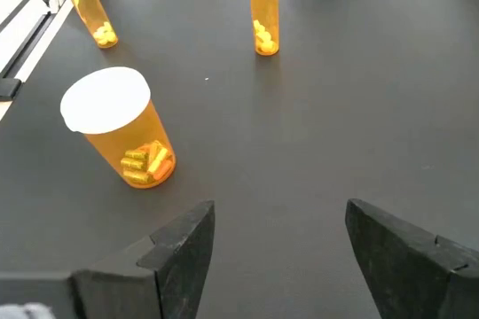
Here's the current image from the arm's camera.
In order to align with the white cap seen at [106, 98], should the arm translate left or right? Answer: left
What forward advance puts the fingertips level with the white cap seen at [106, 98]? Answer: 2.2 inches
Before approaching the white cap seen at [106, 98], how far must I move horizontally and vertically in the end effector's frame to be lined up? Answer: left: 3.5 inches, then up: 1.3 inches
